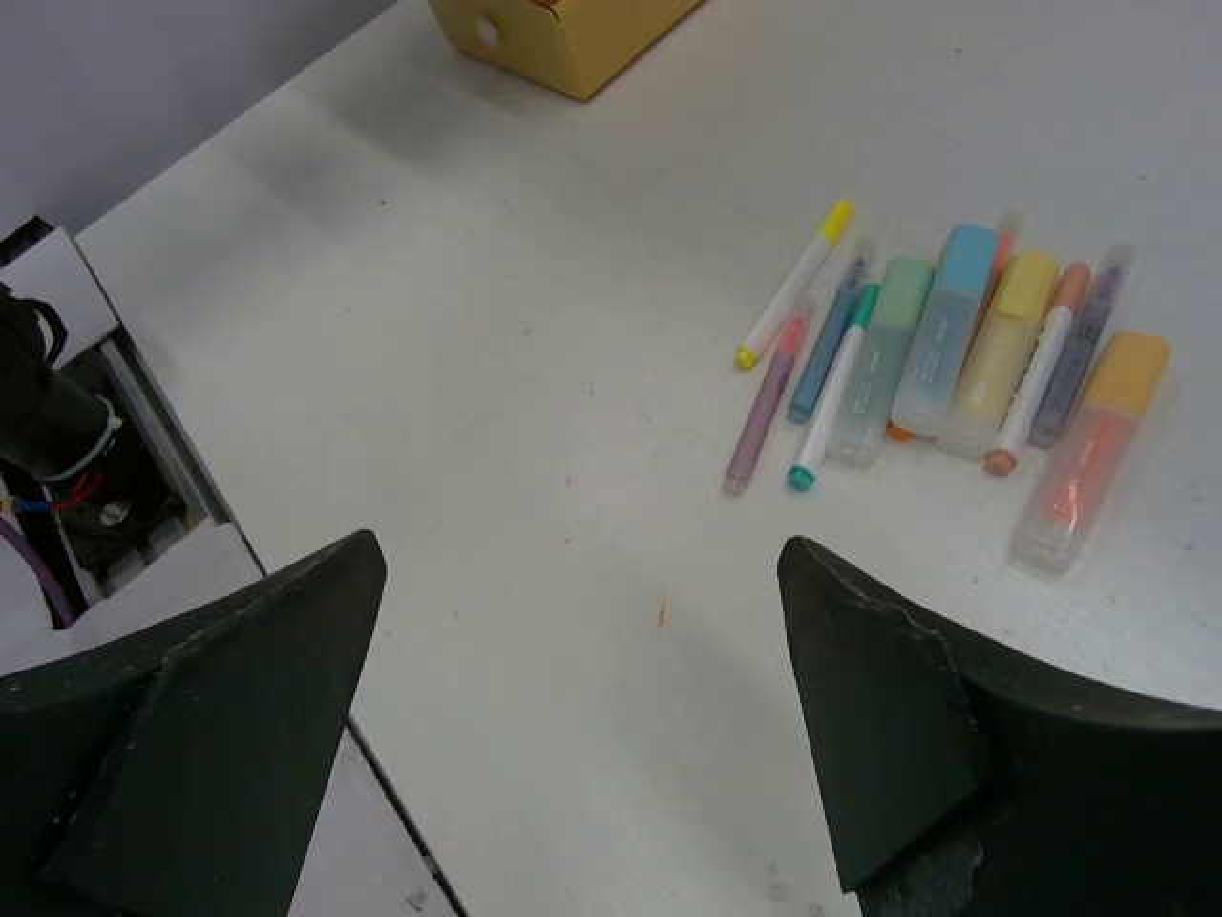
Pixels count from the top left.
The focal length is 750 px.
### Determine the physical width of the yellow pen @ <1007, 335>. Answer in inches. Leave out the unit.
0.9

